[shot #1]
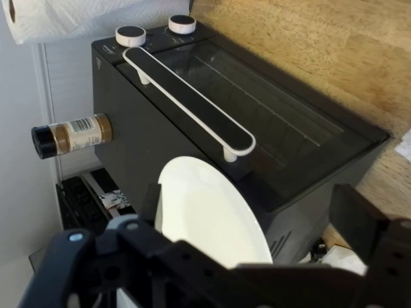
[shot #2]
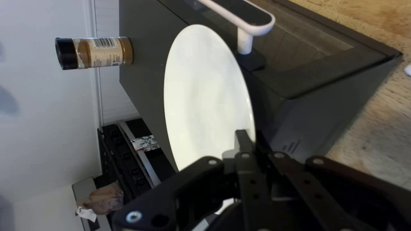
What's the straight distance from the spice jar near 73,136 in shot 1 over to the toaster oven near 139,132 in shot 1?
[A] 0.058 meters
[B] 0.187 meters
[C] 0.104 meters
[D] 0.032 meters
[C] 0.104 meters
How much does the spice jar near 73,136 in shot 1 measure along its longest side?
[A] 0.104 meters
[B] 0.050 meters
[A] 0.104 meters
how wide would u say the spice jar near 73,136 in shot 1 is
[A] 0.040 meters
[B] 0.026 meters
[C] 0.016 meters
[A] 0.040 meters
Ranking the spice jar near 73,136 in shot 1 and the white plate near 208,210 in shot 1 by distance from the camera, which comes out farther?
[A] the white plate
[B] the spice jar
[B] the spice jar
